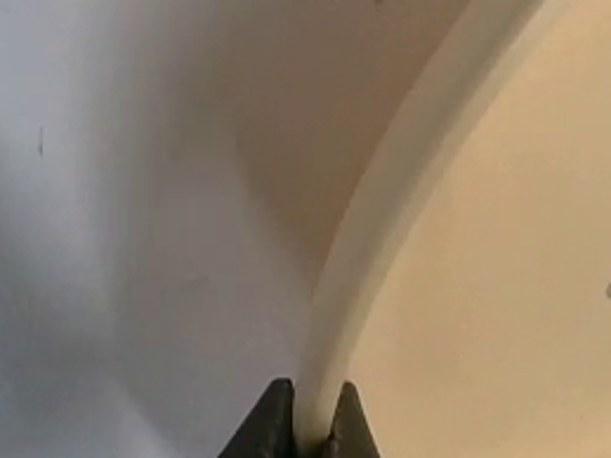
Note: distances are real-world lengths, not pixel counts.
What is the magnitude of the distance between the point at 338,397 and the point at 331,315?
0.014m

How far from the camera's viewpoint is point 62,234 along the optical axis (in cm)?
16.0

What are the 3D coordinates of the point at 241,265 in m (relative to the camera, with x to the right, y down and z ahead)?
(-0.012, 0.007, 0.184)

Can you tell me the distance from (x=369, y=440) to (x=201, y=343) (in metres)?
0.078

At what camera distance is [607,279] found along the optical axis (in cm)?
17.1

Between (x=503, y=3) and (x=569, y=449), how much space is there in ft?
0.410

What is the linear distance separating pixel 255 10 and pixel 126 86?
1.02 inches

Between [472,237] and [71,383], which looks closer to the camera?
[472,237]

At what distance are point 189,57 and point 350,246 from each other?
5.8 centimetres

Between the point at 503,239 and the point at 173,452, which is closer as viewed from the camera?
the point at 503,239

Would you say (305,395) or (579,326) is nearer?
(305,395)

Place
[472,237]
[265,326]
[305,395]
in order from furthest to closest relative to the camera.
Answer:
[265,326] → [472,237] → [305,395]

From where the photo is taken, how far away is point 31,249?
0.158 m

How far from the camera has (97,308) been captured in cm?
16.9

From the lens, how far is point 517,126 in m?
0.137

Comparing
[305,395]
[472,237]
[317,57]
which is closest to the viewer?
[305,395]

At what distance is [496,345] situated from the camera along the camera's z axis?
16.6 centimetres

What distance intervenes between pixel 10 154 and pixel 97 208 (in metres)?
0.018

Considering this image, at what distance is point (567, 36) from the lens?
0.132 meters

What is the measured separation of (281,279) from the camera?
0.191 m

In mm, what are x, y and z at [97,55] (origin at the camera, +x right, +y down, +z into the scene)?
(-33, -27, 150)

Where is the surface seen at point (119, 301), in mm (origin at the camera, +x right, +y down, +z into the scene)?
(-34, 13, 172)

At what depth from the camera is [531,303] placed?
16.5 centimetres
